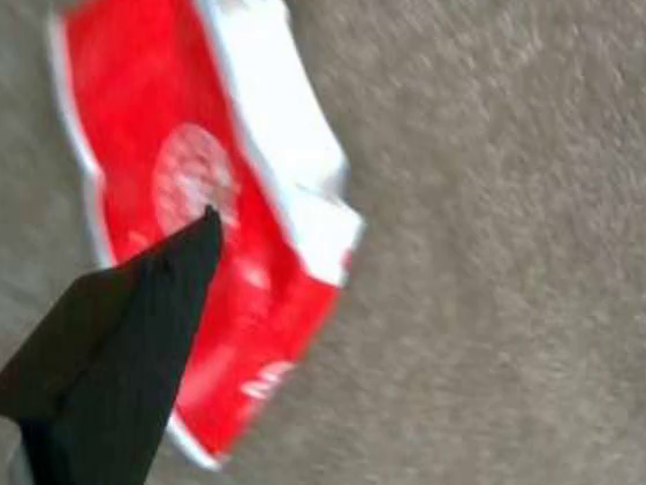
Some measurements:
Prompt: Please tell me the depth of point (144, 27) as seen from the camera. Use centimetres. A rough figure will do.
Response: 24

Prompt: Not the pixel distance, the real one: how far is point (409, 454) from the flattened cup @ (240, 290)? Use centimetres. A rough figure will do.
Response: 9

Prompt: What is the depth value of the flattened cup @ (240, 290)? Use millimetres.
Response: 222

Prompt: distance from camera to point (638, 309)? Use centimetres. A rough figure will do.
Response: 22

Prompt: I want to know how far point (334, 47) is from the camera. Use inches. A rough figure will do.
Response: 10

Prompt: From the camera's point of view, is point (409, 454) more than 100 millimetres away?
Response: Yes.

